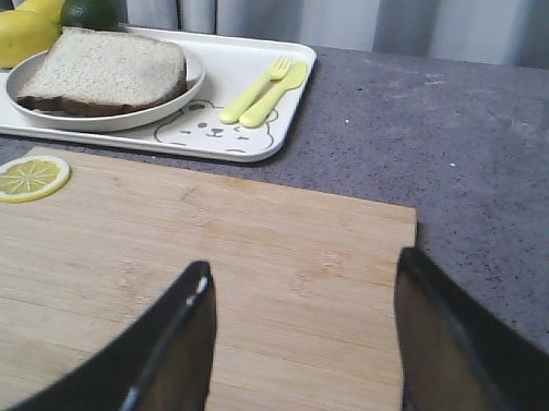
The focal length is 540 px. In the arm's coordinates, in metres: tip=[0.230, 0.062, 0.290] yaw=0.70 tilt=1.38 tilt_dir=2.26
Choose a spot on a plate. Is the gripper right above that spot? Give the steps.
Plate: pixel (48, 119)
Going straight down, the gripper lands: below the image
Gap right in the image ≈ -0.227 m
Gap up in the image ≈ 0.343 m
Image right, in the arm's axes = (cos(yaw), sin(yaw)) = (cos(0.70), sin(0.70)) = (0.765, 0.644)
Image up, in the arm's axes = (-sin(yaw), cos(yaw)) = (-0.644, 0.765)
Move = gap right × image right + gap up × image up = -0.227 × (0.765, 0.644) + 0.343 × (-0.644, 0.765) = (-0.395, 0.116) m
New position = tip + move = (0.230, 0.062) + (-0.395, 0.116) = (-0.165, 0.178) m
Length of the move = √((-0.395)² + 0.116²) = 0.412 m
Lined up (within 0.02 m)? 0.412 ≥ 0.02, so no
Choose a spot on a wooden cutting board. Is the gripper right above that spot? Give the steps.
Wooden cutting board: pixel (56, 272)
Going straight down, the gripper lands: below the image
Gap right in the image ≈ -0.159 m
Gap up in the image ≈ 0.171 m
Image right, in the arm's axes = (cos(yaw), sin(yaw)) = (cos(0.70), sin(0.70)) = (0.765, 0.644)
Image up, in the arm's axes = (-sin(yaw), cos(yaw)) = (-0.644, 0.765)
Move = gap right × image right + gap up × image up = -0.159 × (0.765, 0.644) + 0.171 × (-0.644, 0.765) = (-0.232, 0.028) m
New position = tip + move = (0.230, 0.062) + (-0.232, 0.028) = (-0.002, 0.090) m
Length of the move = √((-0.232)² + 0.028²) = 0.234 m
Lined up (within 0.02 m)? 0.234 ≥ 0.02, so no
